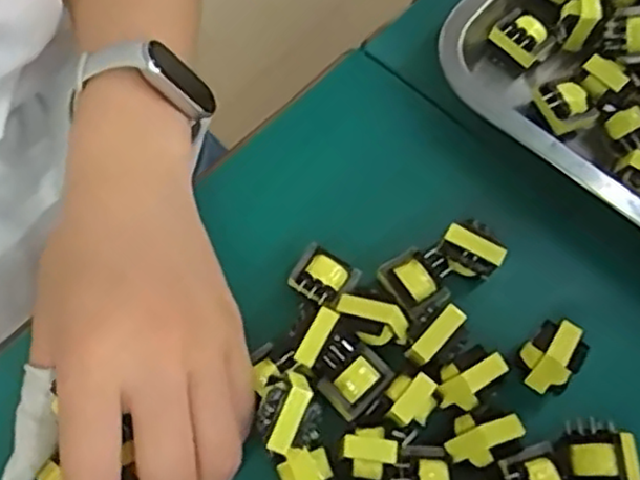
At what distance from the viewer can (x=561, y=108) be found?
0.324m

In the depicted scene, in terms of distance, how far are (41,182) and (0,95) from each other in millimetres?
69

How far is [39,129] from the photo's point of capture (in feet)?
1.338

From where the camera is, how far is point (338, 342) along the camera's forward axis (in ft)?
0.942

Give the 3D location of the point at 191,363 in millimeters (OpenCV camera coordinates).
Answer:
(-46, 43, 256)

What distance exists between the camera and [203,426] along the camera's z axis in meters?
0.251

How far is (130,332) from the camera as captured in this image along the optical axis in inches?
9.59

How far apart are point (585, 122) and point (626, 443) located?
13.9 centimetres

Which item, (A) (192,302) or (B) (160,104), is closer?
(A) (192,302)

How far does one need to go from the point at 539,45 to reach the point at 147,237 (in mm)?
204

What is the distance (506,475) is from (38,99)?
0.318 m

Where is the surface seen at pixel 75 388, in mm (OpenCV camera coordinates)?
(-82, 49, 237)

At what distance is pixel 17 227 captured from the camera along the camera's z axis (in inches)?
15.46

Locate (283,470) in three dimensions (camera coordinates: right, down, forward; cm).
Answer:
(-1.5, 8.4, 27.3)

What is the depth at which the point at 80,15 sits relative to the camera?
13.82 inches

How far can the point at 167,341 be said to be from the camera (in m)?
0.251

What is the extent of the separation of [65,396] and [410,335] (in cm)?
13.5

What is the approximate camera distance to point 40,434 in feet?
0.871

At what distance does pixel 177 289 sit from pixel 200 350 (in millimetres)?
24
